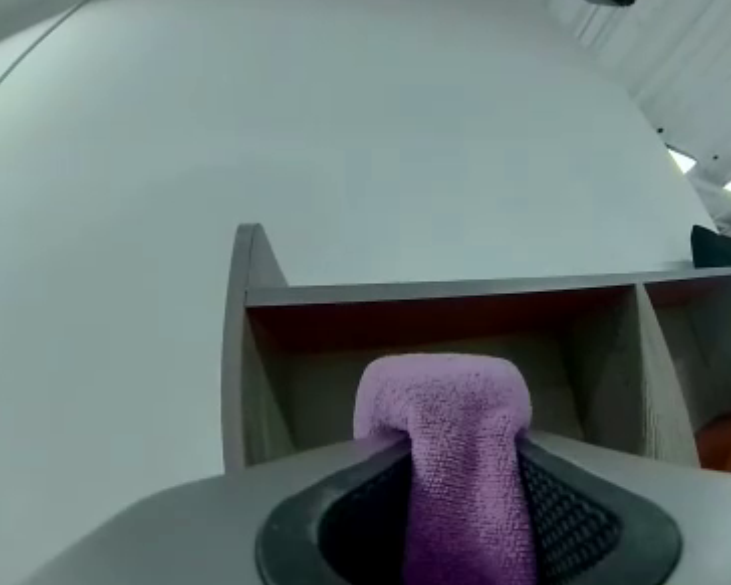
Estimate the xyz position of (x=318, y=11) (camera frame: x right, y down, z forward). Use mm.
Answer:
(-171, -697, 623)

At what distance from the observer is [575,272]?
0.35 meters

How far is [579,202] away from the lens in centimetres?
40.8

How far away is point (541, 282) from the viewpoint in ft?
0.63

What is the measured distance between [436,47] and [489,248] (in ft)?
1.86

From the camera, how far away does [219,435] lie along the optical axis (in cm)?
27.5

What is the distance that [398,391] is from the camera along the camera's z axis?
0.352 ft

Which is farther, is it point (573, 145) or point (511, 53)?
point (511, 53)

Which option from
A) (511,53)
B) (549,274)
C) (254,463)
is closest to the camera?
(254,463)

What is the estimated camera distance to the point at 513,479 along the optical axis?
0.286 ft

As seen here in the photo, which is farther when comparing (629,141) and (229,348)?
(629,141)

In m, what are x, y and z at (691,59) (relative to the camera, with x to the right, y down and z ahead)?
(1.974, -1.578, 0.889)

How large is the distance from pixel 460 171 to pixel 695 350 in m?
0.50

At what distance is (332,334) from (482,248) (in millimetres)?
226

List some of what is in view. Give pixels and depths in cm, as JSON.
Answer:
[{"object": "grey shelf", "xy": [505, 346], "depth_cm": 30.9}, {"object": "cloth", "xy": [460, 519], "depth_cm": 9.0}]

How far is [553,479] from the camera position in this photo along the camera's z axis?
0.07m

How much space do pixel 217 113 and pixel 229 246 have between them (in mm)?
255

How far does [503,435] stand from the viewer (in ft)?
0.29
